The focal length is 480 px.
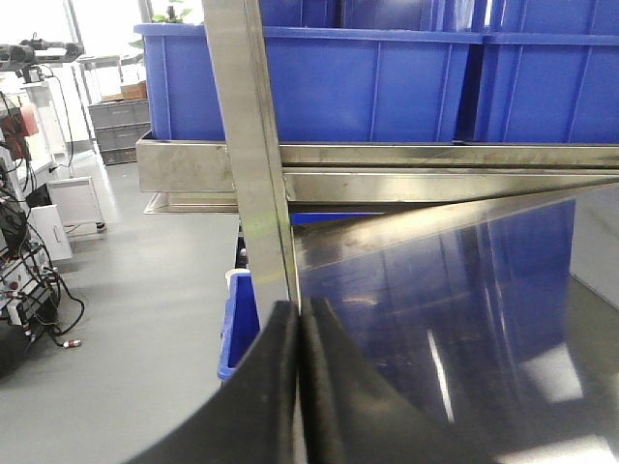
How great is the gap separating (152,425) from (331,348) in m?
1.487

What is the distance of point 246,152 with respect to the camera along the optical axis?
608 mm

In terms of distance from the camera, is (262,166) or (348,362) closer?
(348,362)

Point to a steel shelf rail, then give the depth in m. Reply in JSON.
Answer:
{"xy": [435, 174], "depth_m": 0.642}

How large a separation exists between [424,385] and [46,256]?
1974mm

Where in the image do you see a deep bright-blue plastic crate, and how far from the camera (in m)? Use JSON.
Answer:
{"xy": [319, 87], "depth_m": 0.677}

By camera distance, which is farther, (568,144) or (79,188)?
(79,188)

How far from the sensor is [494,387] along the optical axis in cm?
32.8

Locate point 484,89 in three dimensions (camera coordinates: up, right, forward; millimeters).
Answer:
(184, 278, 727)

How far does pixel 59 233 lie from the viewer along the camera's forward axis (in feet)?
7.556

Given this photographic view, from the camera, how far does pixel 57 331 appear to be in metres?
1.871

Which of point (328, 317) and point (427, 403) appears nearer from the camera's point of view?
point (328, 317)

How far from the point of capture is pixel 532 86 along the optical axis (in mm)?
696

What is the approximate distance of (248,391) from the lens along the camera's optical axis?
0.252 ft

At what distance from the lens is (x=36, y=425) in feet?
4.683

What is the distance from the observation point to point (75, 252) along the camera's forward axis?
2575 mm

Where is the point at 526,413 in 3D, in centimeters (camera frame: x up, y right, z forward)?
(-12.8, 14.3, 30.4)

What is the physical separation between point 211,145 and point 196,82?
10.8 centimetres

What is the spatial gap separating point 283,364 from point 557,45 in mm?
735

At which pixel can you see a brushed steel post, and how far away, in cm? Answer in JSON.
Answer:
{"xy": [247, 145], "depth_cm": 60.6}
